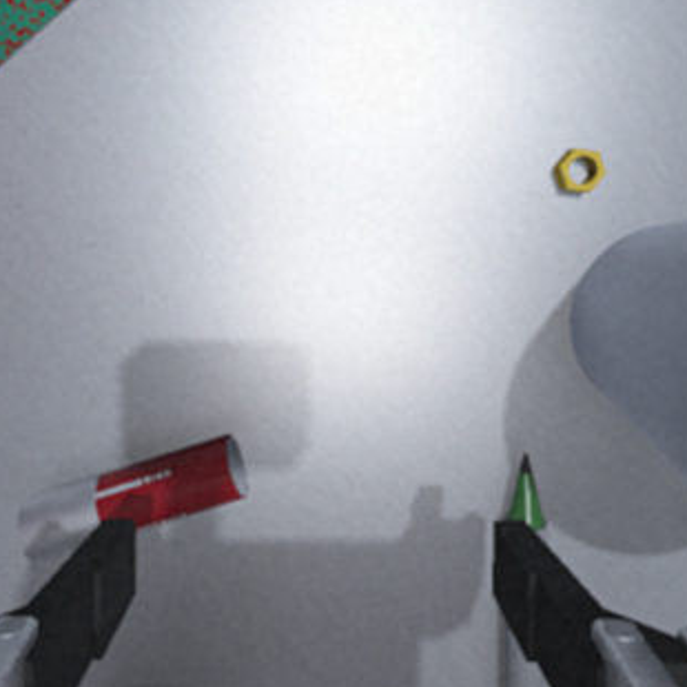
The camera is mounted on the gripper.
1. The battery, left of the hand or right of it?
Left
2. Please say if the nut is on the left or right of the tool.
Right
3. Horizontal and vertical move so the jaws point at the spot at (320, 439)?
Right 0.2 centimeters, up 0.8 centimeters
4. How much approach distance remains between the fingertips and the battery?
4.0 centimeters
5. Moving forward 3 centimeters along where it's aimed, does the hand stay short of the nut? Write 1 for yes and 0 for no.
1
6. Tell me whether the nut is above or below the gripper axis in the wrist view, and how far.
Up 9.8 centimeters
